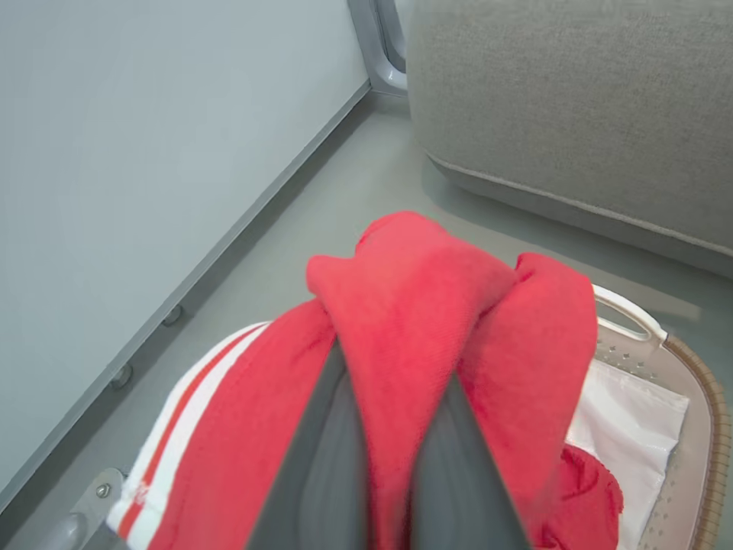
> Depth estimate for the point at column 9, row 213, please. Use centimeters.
~35.4 cm
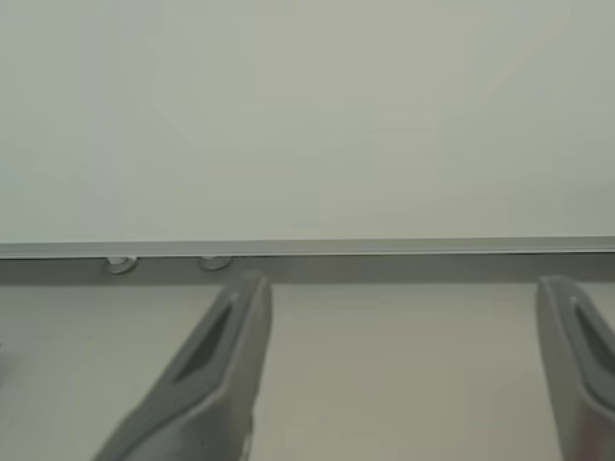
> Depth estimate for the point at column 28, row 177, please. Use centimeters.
~66.9 cm
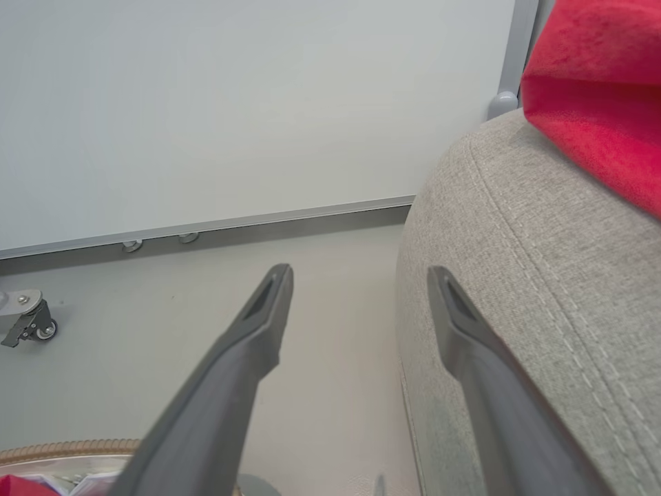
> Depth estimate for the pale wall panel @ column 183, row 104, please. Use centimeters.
~44.7 cm
